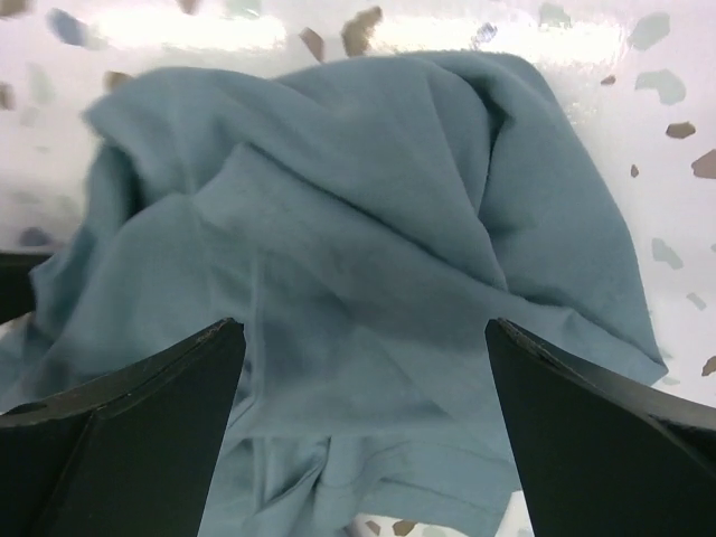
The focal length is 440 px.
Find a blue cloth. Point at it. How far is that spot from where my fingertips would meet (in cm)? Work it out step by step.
Where the fingertips would meet: at (362, 328), depth: about 14.9 cm
Blue cloth: at (364, 207), depth: about 14.0 cm
Ahead = object depth - fingertip depth = 14.0 - 14.9 = -0.9 cm
Right of the fingertips: about 0.1 cm
Down from the fingertips: about -3.9 cm
Total distance = sqrt(ahead^2 + right^2 + down^2) = sqrt((-0.9)^2 + 0.1^2 + (-3.9)^2) = 4.0 cm
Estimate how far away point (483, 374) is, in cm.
17.6
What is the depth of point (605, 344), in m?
0.184
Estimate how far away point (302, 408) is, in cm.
18.3
